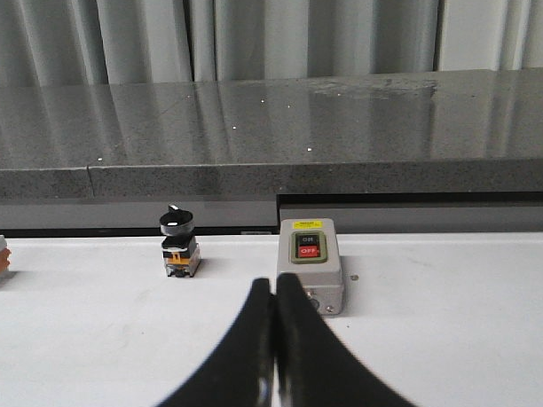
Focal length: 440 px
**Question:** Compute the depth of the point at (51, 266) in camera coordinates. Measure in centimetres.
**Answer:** 50.4 centimetres

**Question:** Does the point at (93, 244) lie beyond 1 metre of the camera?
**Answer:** No

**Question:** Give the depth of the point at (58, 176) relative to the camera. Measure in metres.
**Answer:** 0.524 metres

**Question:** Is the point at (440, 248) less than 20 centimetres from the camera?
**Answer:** No

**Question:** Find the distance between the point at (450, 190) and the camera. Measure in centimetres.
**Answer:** 49.1 centimetres

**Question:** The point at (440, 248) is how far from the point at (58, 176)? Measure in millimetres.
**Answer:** 452 millimetres

